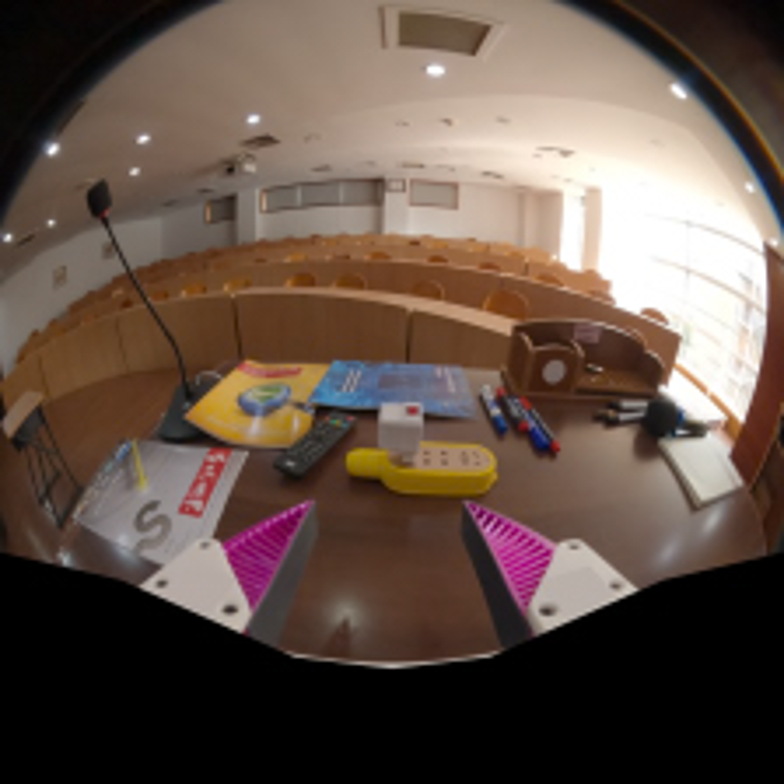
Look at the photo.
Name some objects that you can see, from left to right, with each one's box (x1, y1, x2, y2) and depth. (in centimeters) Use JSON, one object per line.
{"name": "black gooseneck microphone", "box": [88, 178, 217, 441], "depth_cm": 40.3}
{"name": "wooden auditorium chair", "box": [182, 280, 206, 298], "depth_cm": 318.4}
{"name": "yellow booklet", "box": [186, 360, 329, 448], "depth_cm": 49.7}
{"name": "black remote control", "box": [273, 410, 357, 476], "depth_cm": 43.9}
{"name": "blue booklet", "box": [308, 360, 476, 416], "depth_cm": 56.3}
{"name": "wooden auditorium chair", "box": [332, 273, 368, 290], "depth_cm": 287.2}
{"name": "yellow power strip", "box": [346, 441, 497, 497], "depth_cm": 34.3}
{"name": "wooden auditorium chair", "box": [410, 280, 444, 301], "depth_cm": 248.1}
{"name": "wooden auditorium chair", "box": [483, 290, 528, 322], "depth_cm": 239.7}
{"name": "marker pen", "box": [497, 385, 528, 434], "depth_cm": 50.8}
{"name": "wooden desk organizer", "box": [508, 318, 665, 396], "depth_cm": 51.8}

